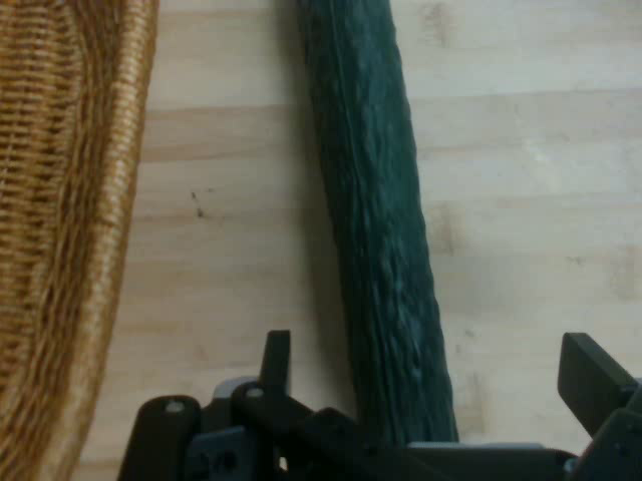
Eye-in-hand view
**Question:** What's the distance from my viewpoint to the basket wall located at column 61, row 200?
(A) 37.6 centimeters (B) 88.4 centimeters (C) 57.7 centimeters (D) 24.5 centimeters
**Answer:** D

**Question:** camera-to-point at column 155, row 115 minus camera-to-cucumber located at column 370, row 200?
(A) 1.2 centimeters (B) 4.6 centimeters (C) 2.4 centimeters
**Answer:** B

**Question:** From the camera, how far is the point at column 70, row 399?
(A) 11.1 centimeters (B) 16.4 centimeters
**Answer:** B

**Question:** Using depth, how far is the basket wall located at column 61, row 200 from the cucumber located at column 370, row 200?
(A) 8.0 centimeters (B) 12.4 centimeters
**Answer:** B

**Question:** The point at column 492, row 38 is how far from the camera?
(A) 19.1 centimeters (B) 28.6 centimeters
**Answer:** B

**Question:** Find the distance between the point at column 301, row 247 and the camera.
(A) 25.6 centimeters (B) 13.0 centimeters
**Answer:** A

